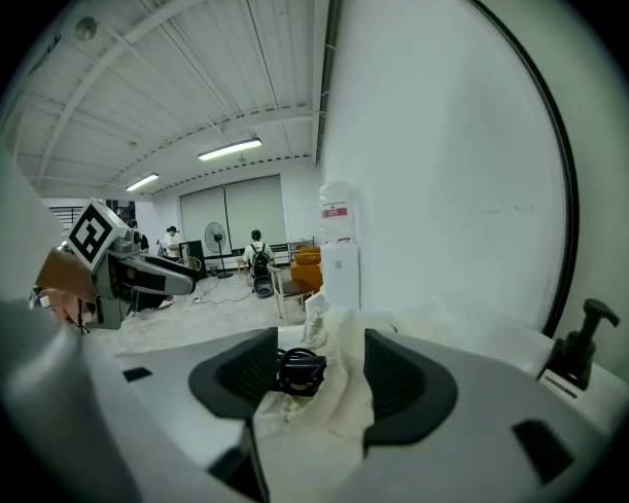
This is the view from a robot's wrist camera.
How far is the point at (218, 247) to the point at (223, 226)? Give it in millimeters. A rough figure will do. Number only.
759

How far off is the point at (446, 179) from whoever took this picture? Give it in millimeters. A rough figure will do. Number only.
310

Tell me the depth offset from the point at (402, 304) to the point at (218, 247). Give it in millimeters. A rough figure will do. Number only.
3386

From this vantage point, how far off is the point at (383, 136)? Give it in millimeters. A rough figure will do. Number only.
578

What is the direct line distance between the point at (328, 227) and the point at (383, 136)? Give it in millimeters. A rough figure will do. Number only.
756

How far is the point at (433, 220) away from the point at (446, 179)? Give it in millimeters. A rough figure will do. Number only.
123

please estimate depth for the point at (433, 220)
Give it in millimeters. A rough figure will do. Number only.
385

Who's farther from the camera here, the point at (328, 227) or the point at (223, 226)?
point at (223, 226)

